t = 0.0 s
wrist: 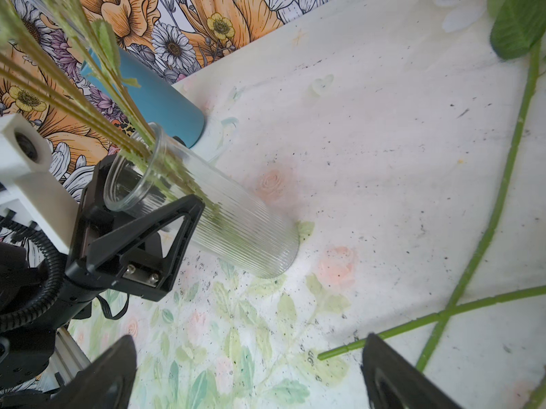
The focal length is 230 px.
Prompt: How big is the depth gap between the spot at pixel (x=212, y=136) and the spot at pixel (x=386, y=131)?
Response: 0.185 metres

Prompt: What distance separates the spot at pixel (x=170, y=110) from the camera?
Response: 0.431 metres

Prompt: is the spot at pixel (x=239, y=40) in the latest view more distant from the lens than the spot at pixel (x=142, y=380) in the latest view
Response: yes

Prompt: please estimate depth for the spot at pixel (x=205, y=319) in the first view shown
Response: 0.322 metres

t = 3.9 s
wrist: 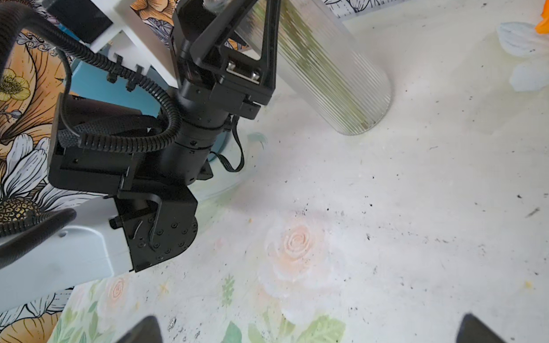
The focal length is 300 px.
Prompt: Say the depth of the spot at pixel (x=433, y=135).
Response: 0.281 metres

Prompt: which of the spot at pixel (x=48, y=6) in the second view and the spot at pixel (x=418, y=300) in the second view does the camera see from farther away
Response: the spot at pixel (x=418, y=300) in the second view

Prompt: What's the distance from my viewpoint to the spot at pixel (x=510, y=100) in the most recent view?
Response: 0.244 metres

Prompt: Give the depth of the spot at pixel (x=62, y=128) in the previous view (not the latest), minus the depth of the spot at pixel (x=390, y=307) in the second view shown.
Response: 0.297 metres

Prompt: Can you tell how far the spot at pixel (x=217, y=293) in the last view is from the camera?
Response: 0.395 metres

